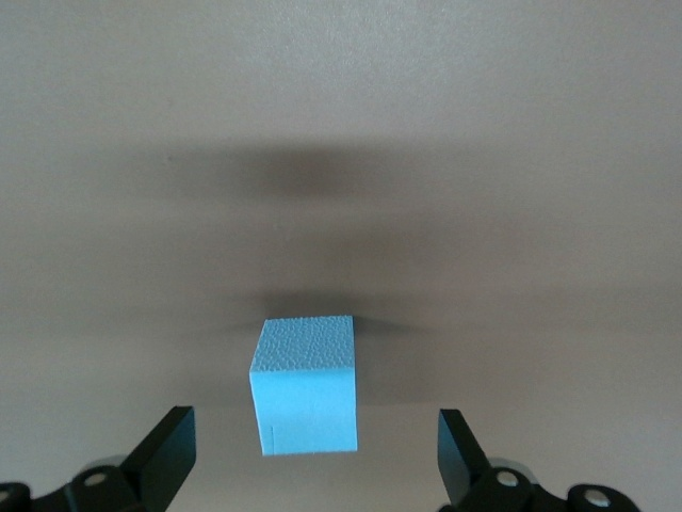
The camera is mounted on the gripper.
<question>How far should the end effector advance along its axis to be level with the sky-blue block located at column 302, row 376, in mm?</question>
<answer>64 millimeters.</answer>
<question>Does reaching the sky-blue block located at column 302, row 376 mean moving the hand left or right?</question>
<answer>Left, judging by the image.</answer>
